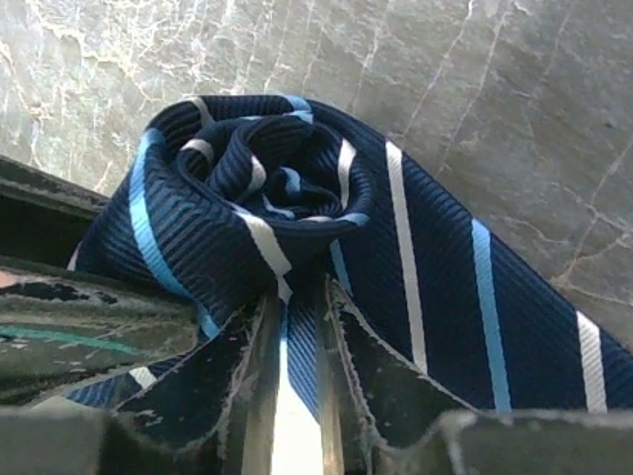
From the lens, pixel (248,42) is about 6.6 inches away.
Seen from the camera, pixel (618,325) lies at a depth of 4.6 inches.
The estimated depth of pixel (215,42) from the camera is 6.9 inches.
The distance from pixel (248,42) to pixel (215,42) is 0.5 inches.
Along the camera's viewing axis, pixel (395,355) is 4.0 inches out.
